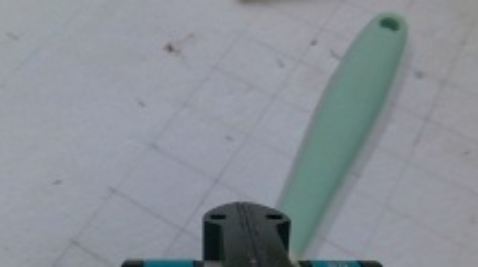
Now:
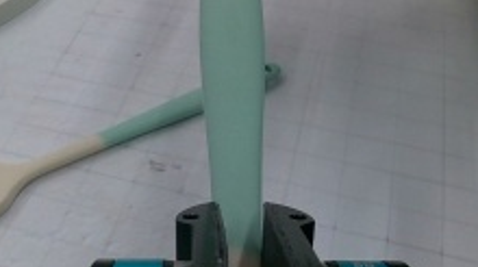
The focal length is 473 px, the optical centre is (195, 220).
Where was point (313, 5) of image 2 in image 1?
out of view
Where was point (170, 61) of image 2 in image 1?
out of view
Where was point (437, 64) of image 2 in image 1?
out of view
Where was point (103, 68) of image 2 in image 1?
out of view
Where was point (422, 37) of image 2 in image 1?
out of view
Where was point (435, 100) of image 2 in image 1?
out of view
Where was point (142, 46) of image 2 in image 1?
out of view
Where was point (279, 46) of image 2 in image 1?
out of view
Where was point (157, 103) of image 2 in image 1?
out of view
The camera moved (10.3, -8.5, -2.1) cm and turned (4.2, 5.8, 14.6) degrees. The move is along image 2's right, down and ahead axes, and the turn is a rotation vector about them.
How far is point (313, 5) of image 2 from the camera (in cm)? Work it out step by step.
In image 1: out of view, so can't triangulate
Estimated depth ≈ 29.9 cm
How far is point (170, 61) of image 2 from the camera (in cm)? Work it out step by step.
In image 1: out of view, so can't triangulate
Estimated depth ≈ 27.2 cm
